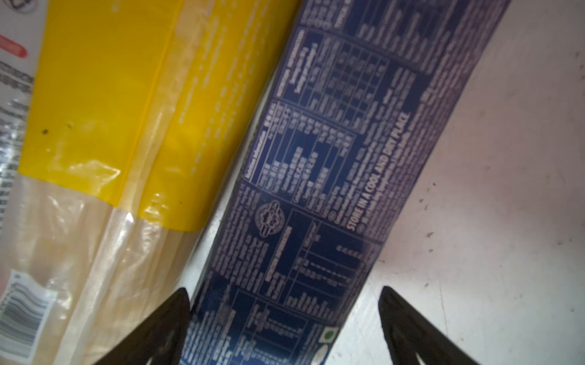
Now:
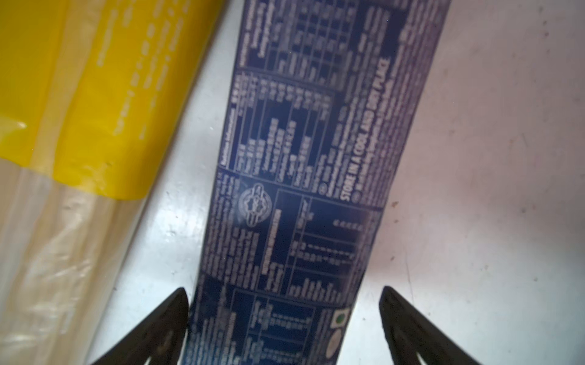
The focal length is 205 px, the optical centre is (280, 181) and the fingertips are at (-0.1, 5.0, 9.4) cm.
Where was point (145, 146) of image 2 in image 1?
[210, 185]
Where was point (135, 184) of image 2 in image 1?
[199, 217]
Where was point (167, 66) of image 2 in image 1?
[233, 119]
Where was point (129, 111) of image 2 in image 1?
[201, 158]
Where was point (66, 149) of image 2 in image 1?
[149, 192]
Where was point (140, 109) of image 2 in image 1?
[209, 156]
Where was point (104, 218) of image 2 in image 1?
[172, 248]
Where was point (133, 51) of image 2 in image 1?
[208, 109]
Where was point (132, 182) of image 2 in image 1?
[196, 216]
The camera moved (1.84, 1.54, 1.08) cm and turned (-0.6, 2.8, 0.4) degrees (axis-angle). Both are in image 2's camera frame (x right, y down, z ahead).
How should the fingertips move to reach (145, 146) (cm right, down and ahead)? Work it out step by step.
Same point in image 1: (210, 185)
Lens distortion: small
Without the rotation = (210, 185) rotated by (0.6, -2.8, -0.4) degrees = (199, 183)
Parallax in x = 199 - 145 = 54 px
Pixels from centre = 199 - 280 = -81 px
Depth = (focal length · move right - pixels from centre · move ahead) / parallax = (205 · 1.84 - (-81) · 1.08) / 54 = (377.2 - (-87.48)) / 54 = 464.68 / 54 = 8.6 cm
Right of the camera = (x - centre x) · depth / focal length = (145 - 280) · 8.6 / 205 = -5.7 cm
Down from the camera = (y - centre y) · depth / focal length = (146 - 181) · 8.6 / 205 = -1.5 cm
From the fingertips = (right, down, depth) - fingertips = (-5.7, -1.5, 8.6) - (-0.1, 5.0, 9.4) = (-5.6, -6.5, -0.8) cm
Is that point where the fingertips would close? no
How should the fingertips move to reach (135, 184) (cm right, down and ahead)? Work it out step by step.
Same point in image 1: (199, 217)
Lens distortion: small
Without the rotation = (199, 217) rotated by (0.6, -2.8, -0.4) degrees = (188, 216)
Parallax in x = 188 - 135 = 53 px
Pixels from centre = 188 - 280 = -92 px
Depth = (focal length · move right - pixels from centre · move ahead) / parallax = (205 · 1.84 - (-92) · 1.08) / 53 = (377.2 - (-99.36)) / 53 = 476.56 / 53 = 9.0 cm
Right of the camera = (x - centre x) · depth / focal length = (135 - 280) · 9.0 / 205 = -6.4 cm
Down from the camera = (y - centre y) · depth / focal length = (184 - 181) · 9.0 / 205 = 0.1 cm
From the fingertips = (right, down, depth) - fingertips = (-6.4, 0.1, 9.0) - (-0.1, 5.0, 9.4) = (-6.3, -4.9, -0.4) cm
Is that point where the fingertips would close? no
